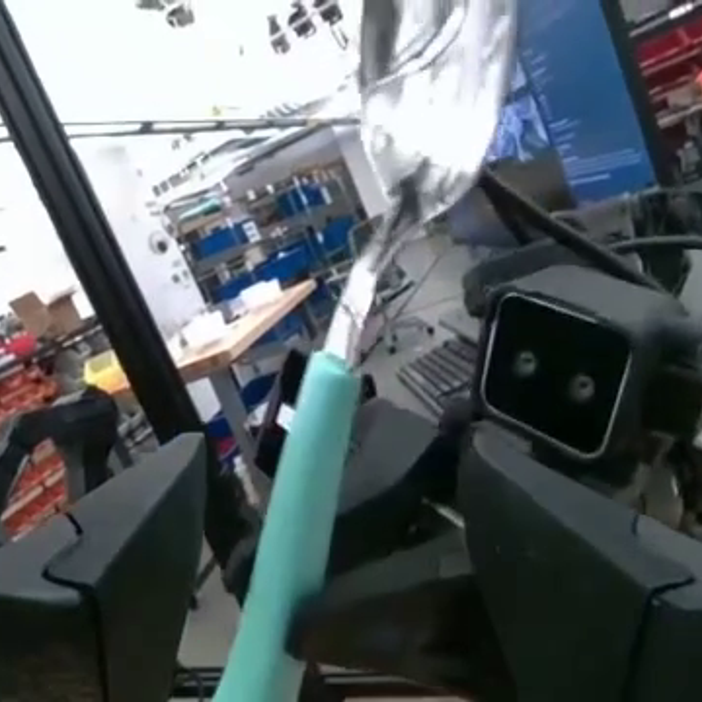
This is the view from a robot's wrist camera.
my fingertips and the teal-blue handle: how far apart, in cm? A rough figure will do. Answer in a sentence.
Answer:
The teal-blue handle is located 1 centimetre from the end effector's fingertips.
